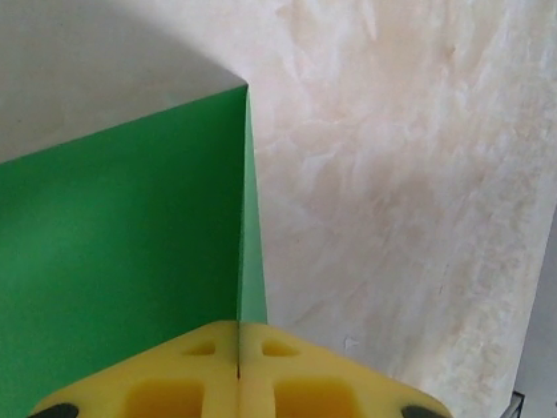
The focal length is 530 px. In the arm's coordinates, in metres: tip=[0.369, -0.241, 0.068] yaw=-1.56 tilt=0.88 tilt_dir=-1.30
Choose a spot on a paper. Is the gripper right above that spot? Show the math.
Paper: pixel (84, 260)
Going straight down, the gripper lands at: (77, 265)
Offset right in the image: about 0.002 m
Offset up in the image: about 0.001 m
Image right, in the arm's axes = (cos(yaw), sin(yaw)) = (cos(-1.56), sin(-1.56)) = (0.011, -1.000)
Image up, in the arm's axes = (-sin(yaw), cos(yaw)) = (1.000, 0.011)
Move = offset right * image right + offset up * image up = 0.002 * (0.011, -1.000) + 0.001 * (1.000, 0.011) = (0.001, -0.002) m
New position = tip + move = (0.369, -0.241) + (0.001, -0.002) = (0.370, -0.243) m
Distance to move = sqrt(0.001^2 + (-0.002)^2) = 0.002 m
Lined up (within 0.02 m)? 0.002 < 0.02, so yes
